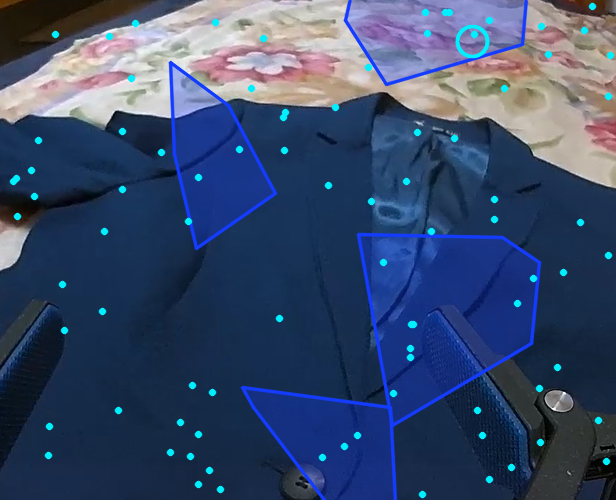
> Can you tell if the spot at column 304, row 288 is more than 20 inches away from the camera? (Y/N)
N
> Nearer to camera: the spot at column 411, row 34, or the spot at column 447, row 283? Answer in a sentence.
Between the spot at column 411, row 34 and the spot at column 447, row 283, the one that comes first in depth is the spot at column 447, row 283.
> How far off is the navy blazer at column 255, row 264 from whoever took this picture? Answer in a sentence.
The camera's distance to the navy blazer at column 255, row 264 comes out to 10.9 inches.
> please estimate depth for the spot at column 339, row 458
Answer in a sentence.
In this image, the depth of the spot at column 339, row 458 is roughly 7.1 inches.
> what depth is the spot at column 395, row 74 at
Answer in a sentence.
Measured from the camera, the spot at column 395, row 74 is 22.6 inches away.
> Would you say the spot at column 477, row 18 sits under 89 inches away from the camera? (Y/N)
Y
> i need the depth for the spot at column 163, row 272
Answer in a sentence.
The spot at column 163, row 272 sits 9.9 inches from the camera.
